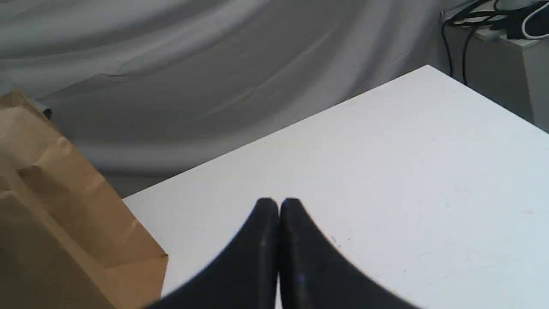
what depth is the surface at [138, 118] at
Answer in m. roughly 1.125 metres
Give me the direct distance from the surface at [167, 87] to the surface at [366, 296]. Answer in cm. roughly 110.9 centimetres
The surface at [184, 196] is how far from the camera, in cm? roughly 65.0 centimetres
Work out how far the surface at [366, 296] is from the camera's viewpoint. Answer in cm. roughly 6.4 centimetres
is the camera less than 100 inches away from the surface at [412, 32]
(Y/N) Y
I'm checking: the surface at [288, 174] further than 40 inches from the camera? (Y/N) N
